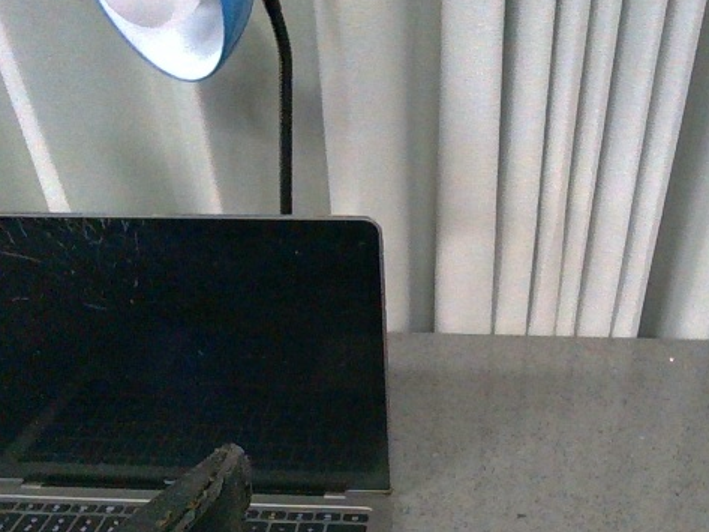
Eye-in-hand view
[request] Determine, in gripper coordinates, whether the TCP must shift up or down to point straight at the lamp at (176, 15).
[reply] Up
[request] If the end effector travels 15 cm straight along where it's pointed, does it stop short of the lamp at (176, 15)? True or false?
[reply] True
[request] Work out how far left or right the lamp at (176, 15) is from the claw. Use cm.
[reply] 15.7 cm left
